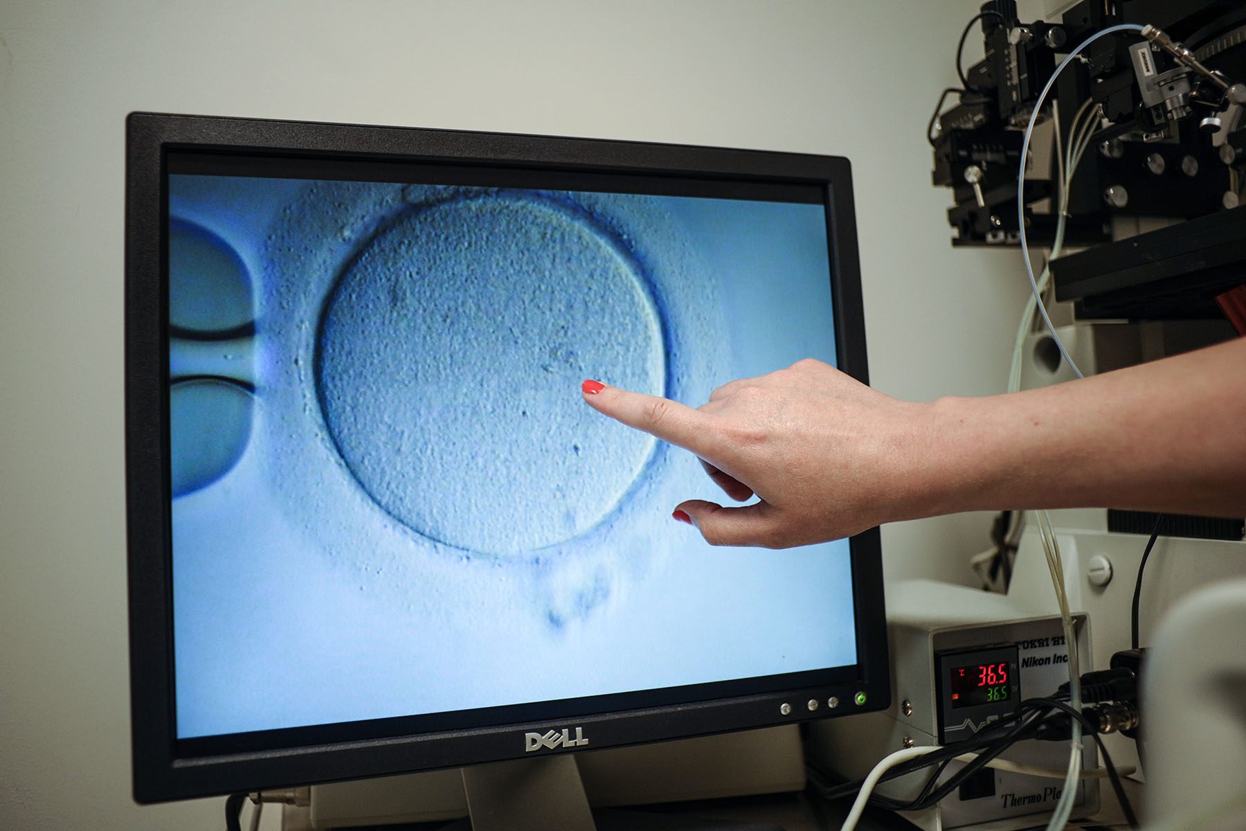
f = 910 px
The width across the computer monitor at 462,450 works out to 37.0 cm.
